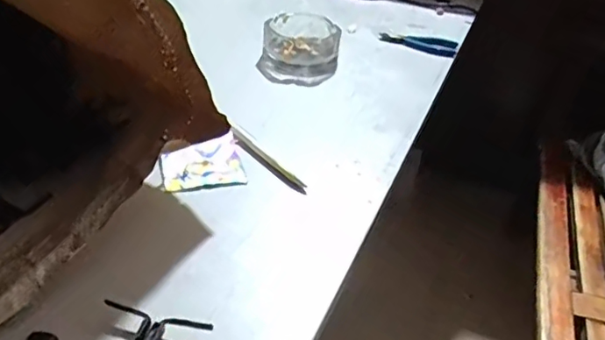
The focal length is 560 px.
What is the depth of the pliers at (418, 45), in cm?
91.6
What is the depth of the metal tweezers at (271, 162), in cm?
60.6
